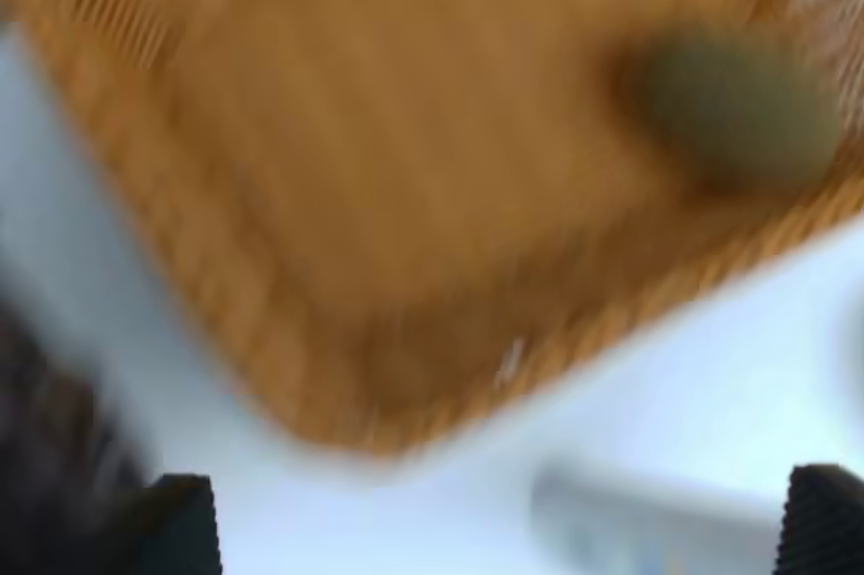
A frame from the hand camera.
Which side of the kiwi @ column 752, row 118 do I put my fingers on to slide it closer to the gripper, left or right, in the camera view?
=> right
If a hand at the photo's centre reaches for the kiwi, does it go left or right?
=> right
